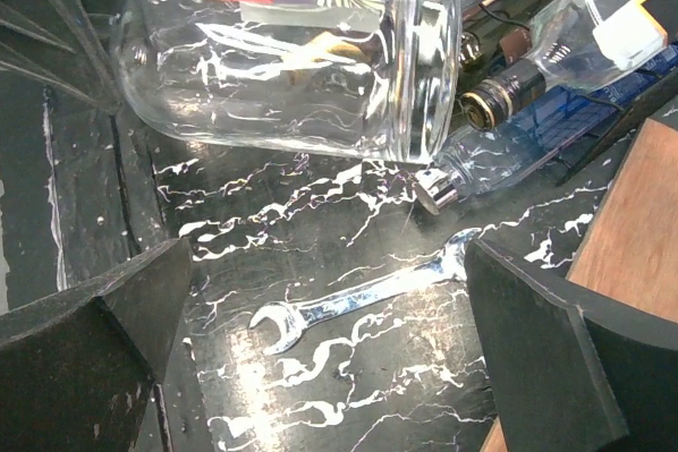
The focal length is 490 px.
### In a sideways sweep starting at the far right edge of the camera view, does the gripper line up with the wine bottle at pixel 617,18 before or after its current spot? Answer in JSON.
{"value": "before"}

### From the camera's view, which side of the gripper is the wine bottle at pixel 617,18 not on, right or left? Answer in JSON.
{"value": "left"}

